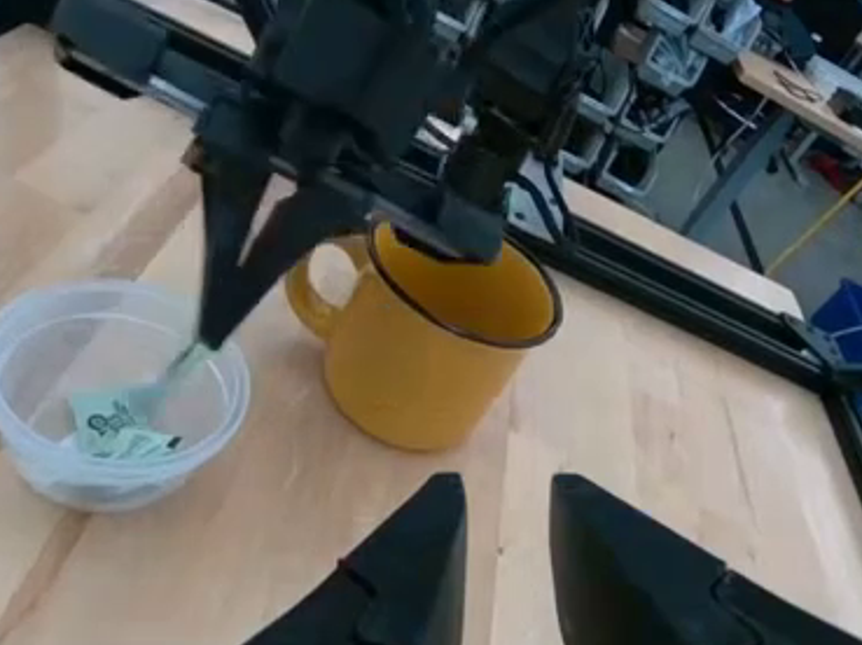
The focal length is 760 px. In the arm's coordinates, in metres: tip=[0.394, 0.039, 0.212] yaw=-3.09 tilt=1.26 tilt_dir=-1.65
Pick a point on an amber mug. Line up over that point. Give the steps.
Amber mug: pixel (435, 330)
Spot straight below the gripper: below the picture
Gap right in the picture: about 0.040 m
Gap up in the picture: about 0.213 m
Picture right, in the arm's axes = (cos(yaw), sin(yaw)) = (cos(-3.09), sin(-3.09)) = (-0.999, -0.052)
Picture up, in the arm's axes = (-sin(yaw), cos(yaw)) = (0.052, -0.999)
Move = gap right * picture right + gap up * picture up = 0.040 * (-0.999, -0.052) + 0.213 * (0.052, -0.999) = (-0.029, -0.215) m
Goal = tip + move = (0.394, 0.039) + (-0.029, -0.215) = (0.365, -0.176) m
Length of the move = sqrt((-0.029)^2 + (-0.215)^2) = 0.217 m
Lined up before moving (within 0.02 m)? 0.217 >= 0.02, so no
